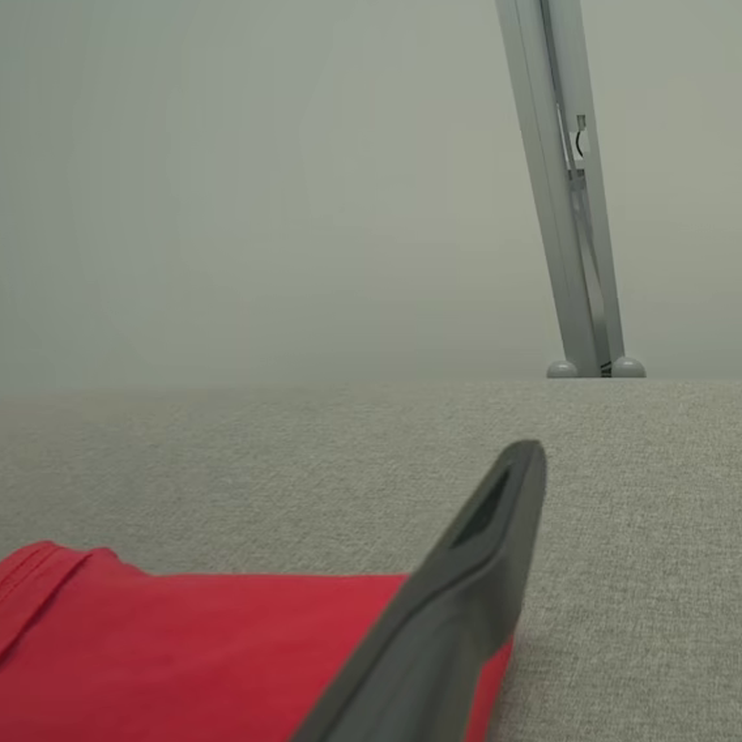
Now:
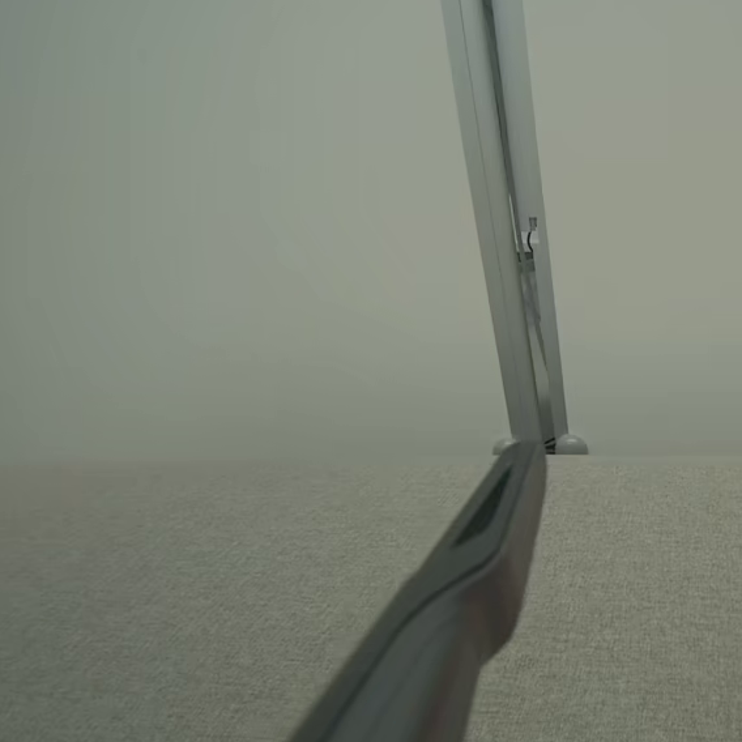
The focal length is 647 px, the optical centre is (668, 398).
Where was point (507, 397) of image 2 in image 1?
[559, 316]
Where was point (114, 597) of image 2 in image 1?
[147, 532]
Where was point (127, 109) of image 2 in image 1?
[154, 17]
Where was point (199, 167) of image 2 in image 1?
[231, 78]
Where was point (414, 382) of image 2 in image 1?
[464, 304]
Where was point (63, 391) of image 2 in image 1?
[124, 320]
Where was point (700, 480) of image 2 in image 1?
out of view
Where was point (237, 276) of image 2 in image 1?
[279, 195]
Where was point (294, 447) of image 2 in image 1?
[349, 373]
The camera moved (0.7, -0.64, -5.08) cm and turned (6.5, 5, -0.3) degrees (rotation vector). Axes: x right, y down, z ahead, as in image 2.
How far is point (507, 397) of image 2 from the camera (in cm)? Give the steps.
Match in image 1: (559, 316)
Lens distortion: small
Corrected for the turn = (559, 316) rotated by (-6.5, -5, 0.3) degrees = (501, 388)
Disparity in y = 388 - 397 = -9 px, too small to triangulate
Depth by eye ≈ 78.9 cm
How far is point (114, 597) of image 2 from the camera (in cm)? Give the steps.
Match in image 1: (147, 532)
Lens distortion: too large to triangulate
Depth by eye ≈ 33.7 cm
